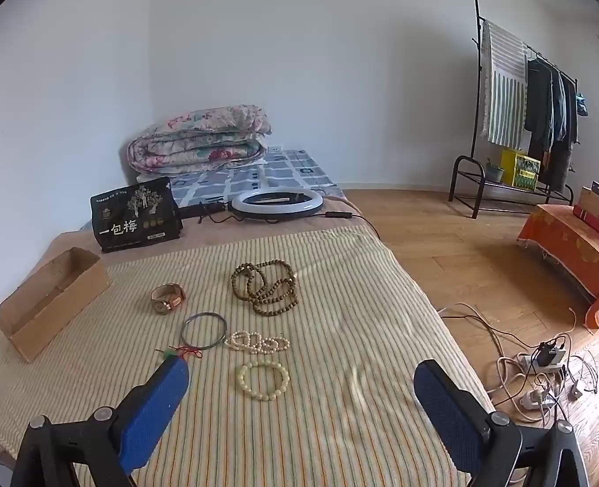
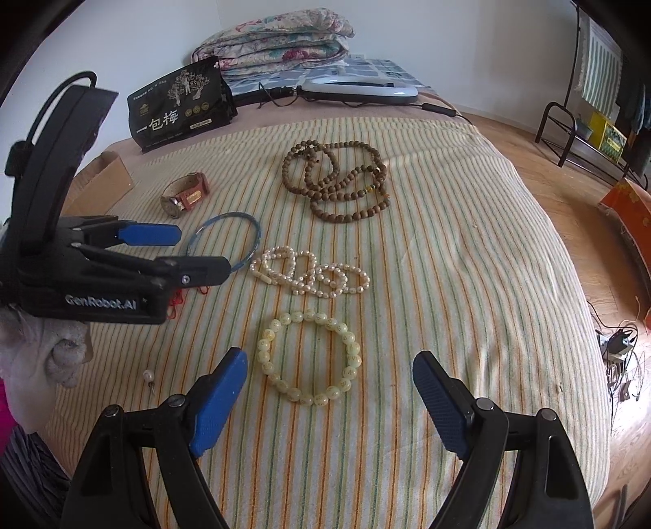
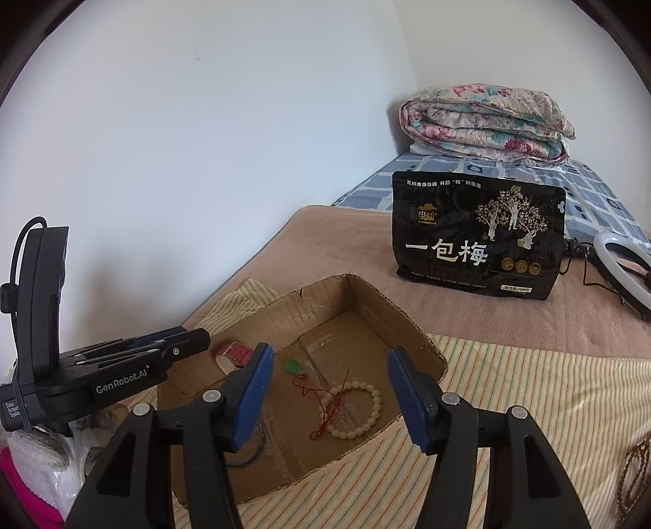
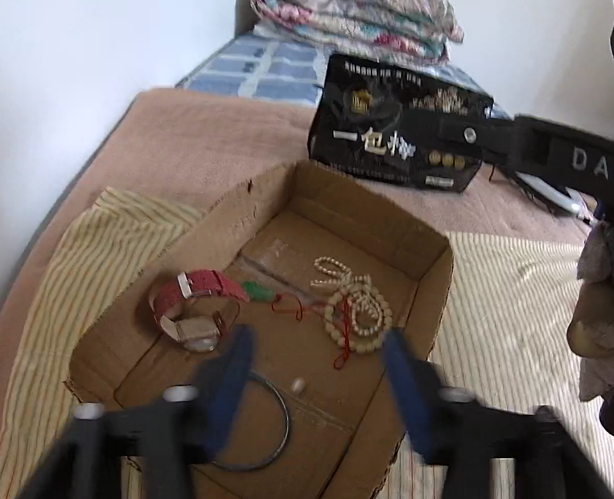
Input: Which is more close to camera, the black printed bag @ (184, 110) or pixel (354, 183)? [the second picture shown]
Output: Pixel (354, 183)
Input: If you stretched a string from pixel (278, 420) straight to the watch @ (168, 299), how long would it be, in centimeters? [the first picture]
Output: 25.3 cm
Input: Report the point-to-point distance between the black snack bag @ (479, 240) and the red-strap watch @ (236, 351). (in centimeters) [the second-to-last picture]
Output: 30.8 cm
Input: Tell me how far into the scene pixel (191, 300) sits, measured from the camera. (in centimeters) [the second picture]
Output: 16.8 cm
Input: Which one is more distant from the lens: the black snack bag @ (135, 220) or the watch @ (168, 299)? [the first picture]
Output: The black snack bag
